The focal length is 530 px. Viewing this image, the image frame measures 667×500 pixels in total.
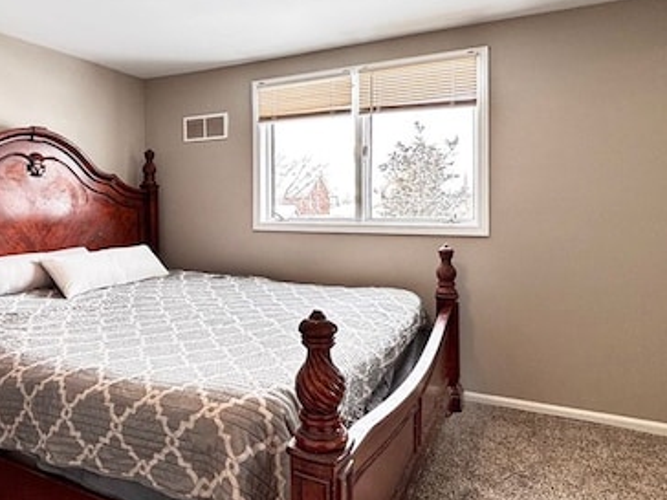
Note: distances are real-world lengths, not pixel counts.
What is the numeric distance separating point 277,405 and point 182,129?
3.24m

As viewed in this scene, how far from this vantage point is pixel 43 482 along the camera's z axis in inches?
61.0

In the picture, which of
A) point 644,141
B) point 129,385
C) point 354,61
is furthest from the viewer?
point 354,61

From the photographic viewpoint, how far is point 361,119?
11.8ft

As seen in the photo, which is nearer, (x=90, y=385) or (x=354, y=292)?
(x=90, y=385)

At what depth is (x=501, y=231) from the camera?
3312 mm

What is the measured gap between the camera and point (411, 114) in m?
3.51

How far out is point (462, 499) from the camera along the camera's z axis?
89.4 inches

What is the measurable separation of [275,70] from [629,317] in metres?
2.68

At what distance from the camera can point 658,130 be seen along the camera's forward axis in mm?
3011

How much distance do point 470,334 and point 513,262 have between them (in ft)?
1.65

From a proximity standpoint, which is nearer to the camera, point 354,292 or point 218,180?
point 354,292

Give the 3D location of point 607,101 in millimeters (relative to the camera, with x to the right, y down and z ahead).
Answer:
(1430, -793, 3089)

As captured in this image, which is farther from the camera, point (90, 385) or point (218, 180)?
point (218, 180)

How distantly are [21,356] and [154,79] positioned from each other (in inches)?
122

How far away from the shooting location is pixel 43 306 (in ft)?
8.09

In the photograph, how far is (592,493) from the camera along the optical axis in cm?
239

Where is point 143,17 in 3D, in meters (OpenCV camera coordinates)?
(-1.09, -1.33, 2.90)

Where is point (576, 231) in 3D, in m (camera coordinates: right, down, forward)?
(1.31, -0.10, 3.17)

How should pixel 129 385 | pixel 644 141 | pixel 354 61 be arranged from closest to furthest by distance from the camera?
pixel 129 385 → pixel 644 141 → pixel 354 61

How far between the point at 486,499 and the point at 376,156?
7.04 feet

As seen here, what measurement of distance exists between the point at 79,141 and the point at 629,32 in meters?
3.43

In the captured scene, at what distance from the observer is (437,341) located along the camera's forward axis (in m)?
2.52
